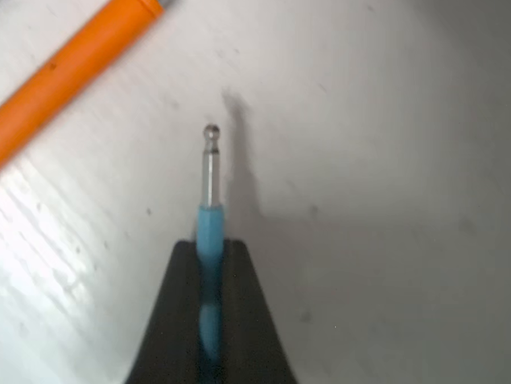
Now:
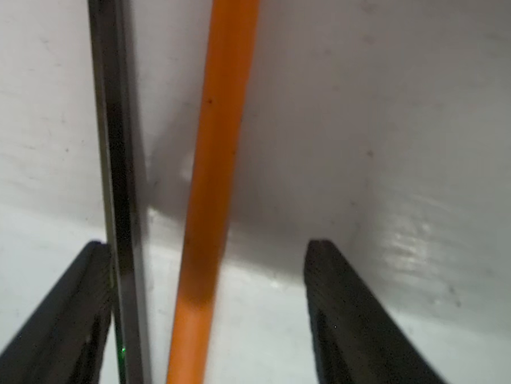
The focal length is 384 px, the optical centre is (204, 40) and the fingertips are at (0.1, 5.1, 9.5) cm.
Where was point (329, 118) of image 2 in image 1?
[137, 159]
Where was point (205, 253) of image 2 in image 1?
out of view
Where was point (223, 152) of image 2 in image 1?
[31, 120]
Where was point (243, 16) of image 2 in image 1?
[132, 23]
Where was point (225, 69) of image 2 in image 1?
[86, 49]
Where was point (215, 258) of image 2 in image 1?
out of view
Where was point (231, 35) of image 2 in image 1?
[111, 27]
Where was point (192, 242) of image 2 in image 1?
out of view
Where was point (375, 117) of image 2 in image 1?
[172, 184]
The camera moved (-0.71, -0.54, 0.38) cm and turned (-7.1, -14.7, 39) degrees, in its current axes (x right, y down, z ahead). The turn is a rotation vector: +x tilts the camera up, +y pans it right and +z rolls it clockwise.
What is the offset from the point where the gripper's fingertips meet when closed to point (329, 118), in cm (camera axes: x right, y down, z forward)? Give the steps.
Match in image 1: (137, 159)
Lens distortion: small, but non-square pixels can throw off triangulation
Depth by eye: about 9.7 cm
Right of the camera: about 3.2 cm
Down from the camera: about 1.8 cm
From the fingertips = (right, down, depth) - fingertips = (3.2, 1.8, 9.7) - (0.1, 5.1, 9.5) = (3.1, -3.3, 0.2) cm
If I closed now, would that point be between the fingertips? no
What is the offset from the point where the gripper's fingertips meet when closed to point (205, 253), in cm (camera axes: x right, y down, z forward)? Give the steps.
Match in image 1: out of view, so can't triangulate
Depth by eye: about 10.0 cm
Right of the camera: about 0.0 cm
Down from the camera: about 5.2 cm
From the fingertips = (right, down, depth) - fingertips = (0.0, 5.2, 10.0) - (0.1, 5.1, 9.5) = (-0.1, 0.1, 0.5) cm
If I closed now, would that point be between the fingertips? yes
